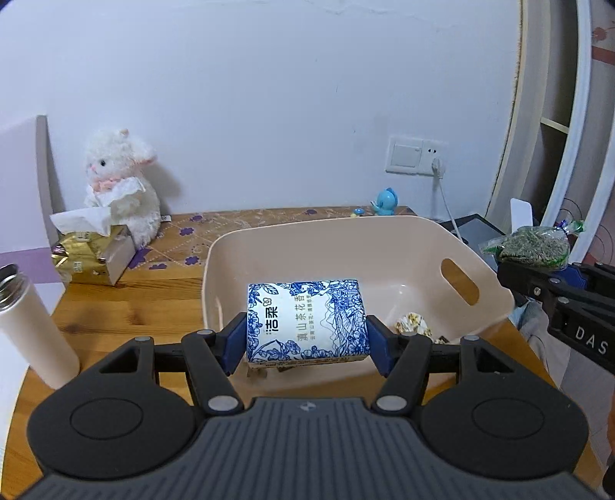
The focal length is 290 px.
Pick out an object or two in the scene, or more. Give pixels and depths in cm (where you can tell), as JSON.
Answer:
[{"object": "wooden table", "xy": [127, 308], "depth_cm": 35.5}, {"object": "small blue toy", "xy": [386, 200], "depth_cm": 59.5}, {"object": "cable", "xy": [438, 171]}, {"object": "gold tissue box", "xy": [92, 258], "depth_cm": 36.6}, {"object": "beige tub", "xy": [454, 239], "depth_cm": 33.8}, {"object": "blue-and-white tissue pack", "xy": [306, 321], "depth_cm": 13.9}]

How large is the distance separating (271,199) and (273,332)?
20.56 inches

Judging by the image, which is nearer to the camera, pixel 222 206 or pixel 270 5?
pixel 270 5

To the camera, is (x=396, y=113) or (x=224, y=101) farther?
(x=396, y=113)

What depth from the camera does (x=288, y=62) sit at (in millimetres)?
467

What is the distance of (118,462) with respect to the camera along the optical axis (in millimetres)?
34

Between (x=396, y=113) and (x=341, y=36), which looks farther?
(x=396, y=113)

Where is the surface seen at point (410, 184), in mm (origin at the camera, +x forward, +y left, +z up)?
(678, -257, 165)

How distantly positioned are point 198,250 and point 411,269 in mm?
360

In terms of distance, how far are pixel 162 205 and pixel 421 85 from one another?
644 millimetres

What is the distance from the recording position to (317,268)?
0.380 meters

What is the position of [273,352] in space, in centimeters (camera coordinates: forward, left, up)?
(13.0, 1.6, -4.8)

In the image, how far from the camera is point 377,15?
0.428 metres

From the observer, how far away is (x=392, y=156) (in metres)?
0.623

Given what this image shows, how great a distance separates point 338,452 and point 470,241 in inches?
28.19

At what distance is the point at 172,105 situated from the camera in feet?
1.519

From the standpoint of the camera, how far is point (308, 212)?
0.635 metres

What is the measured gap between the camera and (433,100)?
0.558 m
